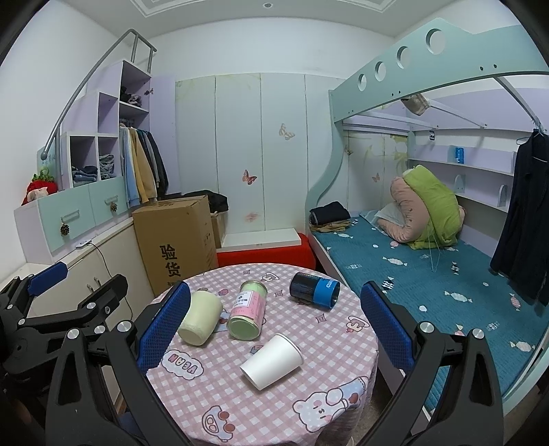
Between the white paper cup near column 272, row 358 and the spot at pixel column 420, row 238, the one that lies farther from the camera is the spot at pixel column 420, row 238.
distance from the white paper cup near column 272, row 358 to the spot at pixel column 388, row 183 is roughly 2.1m
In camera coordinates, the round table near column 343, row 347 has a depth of 0.3m.
